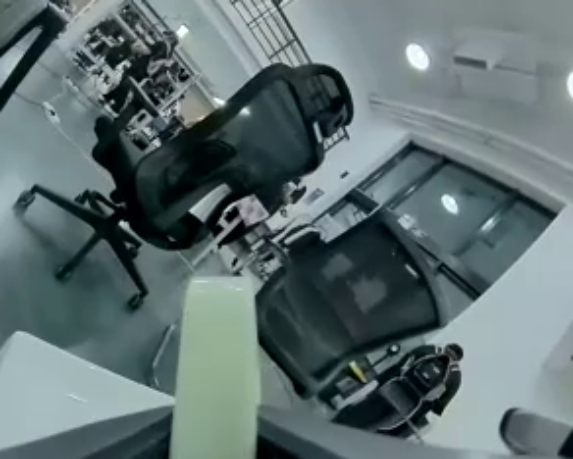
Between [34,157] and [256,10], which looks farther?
[256,10]

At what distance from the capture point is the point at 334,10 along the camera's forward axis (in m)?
5.493

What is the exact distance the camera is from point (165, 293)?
150.4 cm

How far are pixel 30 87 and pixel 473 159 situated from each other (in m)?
6.517

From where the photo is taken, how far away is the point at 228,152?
984 mm

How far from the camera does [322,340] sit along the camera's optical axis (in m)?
1.071

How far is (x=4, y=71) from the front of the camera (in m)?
0.373

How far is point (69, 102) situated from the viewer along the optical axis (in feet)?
7.385

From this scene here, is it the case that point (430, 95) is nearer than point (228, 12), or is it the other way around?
point (228, 12)

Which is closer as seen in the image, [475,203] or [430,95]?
[475,203]

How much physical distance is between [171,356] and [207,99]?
5.233m

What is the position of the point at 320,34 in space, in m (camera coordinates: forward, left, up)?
(5.672, -0.844, 3.956)

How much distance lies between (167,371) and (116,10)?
5512 millimetres

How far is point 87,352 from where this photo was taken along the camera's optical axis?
2.334 ft

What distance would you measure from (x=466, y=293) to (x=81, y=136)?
5.246 m

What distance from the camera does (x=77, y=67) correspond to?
366.3 centimetres

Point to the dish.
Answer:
[218, 395]

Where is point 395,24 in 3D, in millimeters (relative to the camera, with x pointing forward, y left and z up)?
(5305, -2258, 3944)
